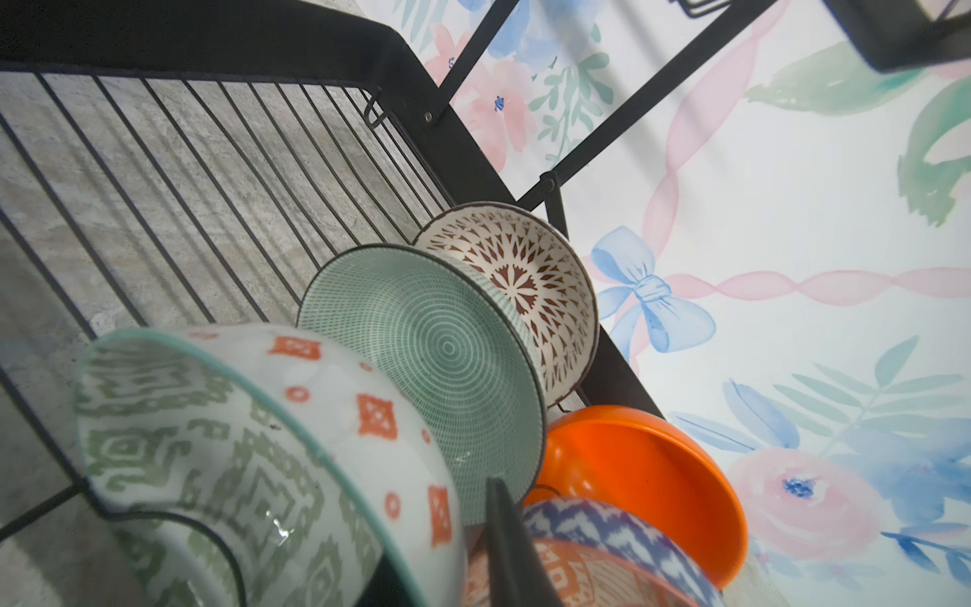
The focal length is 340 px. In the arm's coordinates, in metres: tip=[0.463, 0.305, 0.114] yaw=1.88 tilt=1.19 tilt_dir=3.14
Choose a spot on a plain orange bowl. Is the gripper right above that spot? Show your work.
Plain orange bowl: pixel (622, 458)
Where the gripper would land: (329, 523)
Gap right in the image ≈ 0.146 m
Gap up in the image ≈ 0.032 m
Image right, in the arm's axes = (cos(yaw), sin(yaw)) = (cos(1.88), sin(1.88)) = (-0.304, 0.953)
Image up, in the arm's axes = (-sin(yaw), cos(yaw)) = (-0.953, -0.304)
Move = gap right × image right + gap up × image up = 0.146 × (-0.304, 0.953) + 0.032 × (-0.953, -0.304) = (-0.075, 0.129) m
Target = tip + move = (0.463, 0.305) + (-0.075, 0.129) = (0.388, 0.434) m
Length of the move = √((-0.075)² + 0.129²) = 0.149 m
Lined up (within 0.02 m)? 0.149 ≥ 0.02, so no
